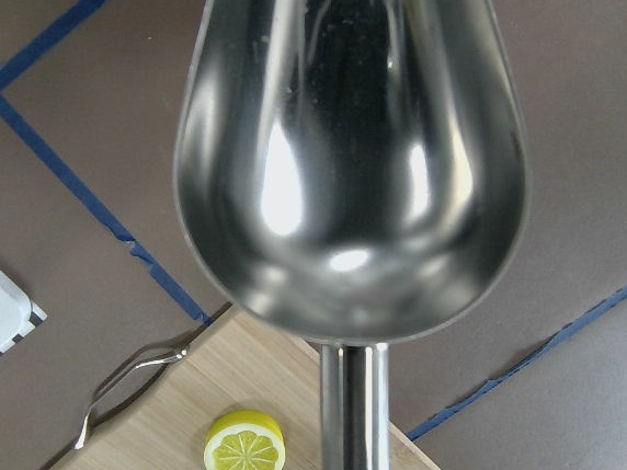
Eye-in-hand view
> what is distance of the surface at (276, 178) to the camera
Close to 13.2 cm.
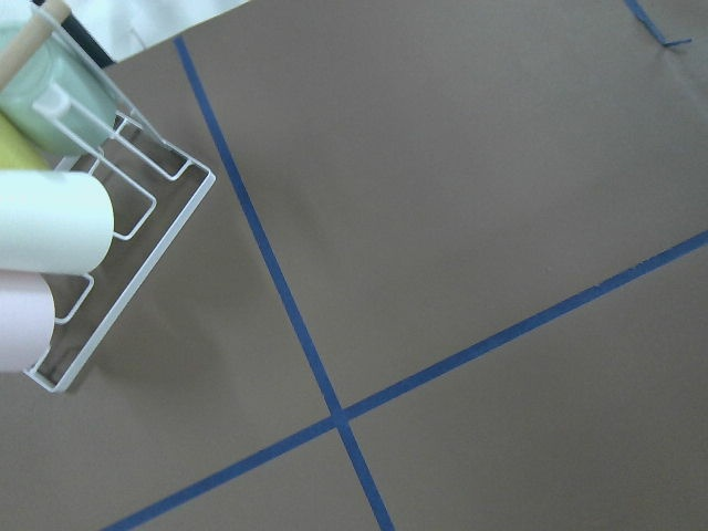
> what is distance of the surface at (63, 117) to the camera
Close to 33.9 cm.
